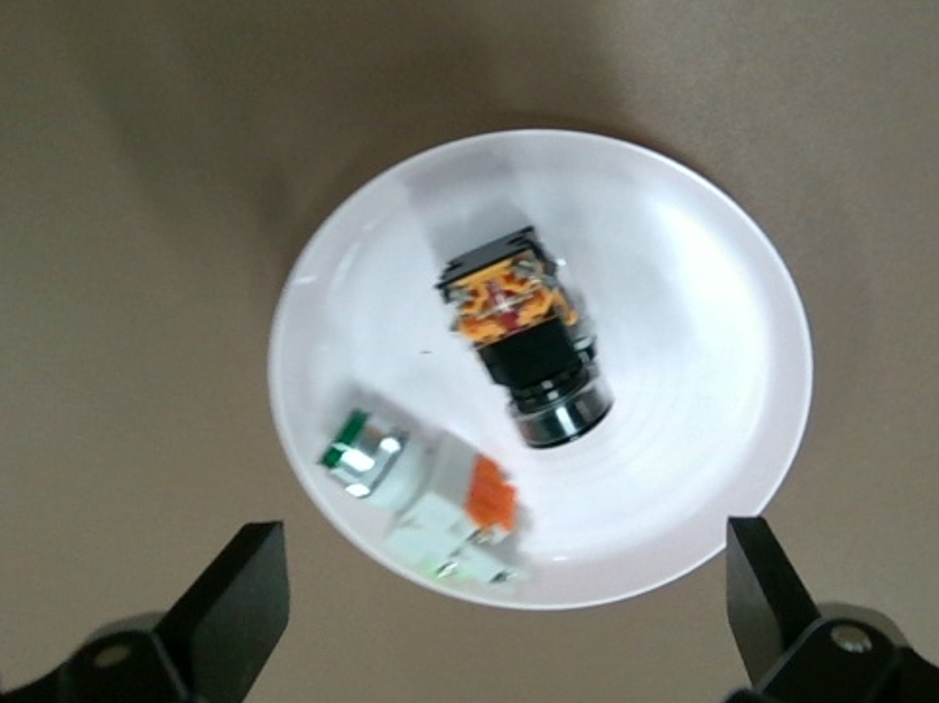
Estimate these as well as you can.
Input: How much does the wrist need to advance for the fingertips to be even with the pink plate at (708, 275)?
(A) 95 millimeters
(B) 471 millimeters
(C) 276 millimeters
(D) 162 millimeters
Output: A
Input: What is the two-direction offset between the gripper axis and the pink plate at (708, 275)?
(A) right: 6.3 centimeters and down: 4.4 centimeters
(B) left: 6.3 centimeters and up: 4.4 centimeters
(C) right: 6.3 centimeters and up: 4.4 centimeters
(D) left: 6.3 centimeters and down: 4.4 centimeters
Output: C
